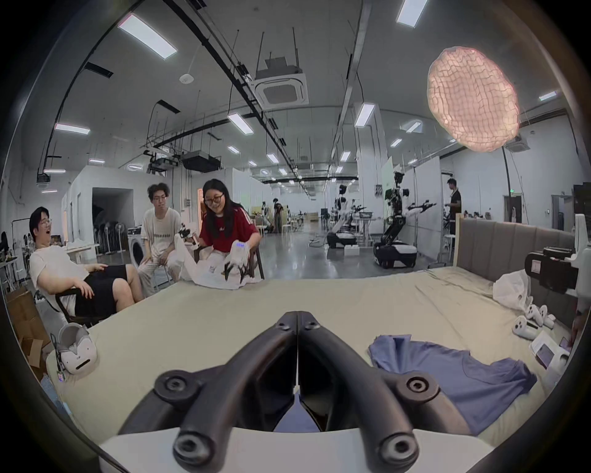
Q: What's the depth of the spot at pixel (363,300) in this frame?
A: Around 0.73 m.
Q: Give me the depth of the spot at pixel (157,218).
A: The camera is 1.45 m from the spot at pixel (157,218).
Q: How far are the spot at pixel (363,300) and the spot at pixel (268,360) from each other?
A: Best guess: 0.77 m.
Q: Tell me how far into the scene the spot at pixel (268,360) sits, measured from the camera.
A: The spot at pixel (268,360) sits about 0.06 m away.
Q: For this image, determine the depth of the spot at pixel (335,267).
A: About 2.80 m.
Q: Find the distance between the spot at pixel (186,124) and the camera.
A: Roughly 4.72 m.
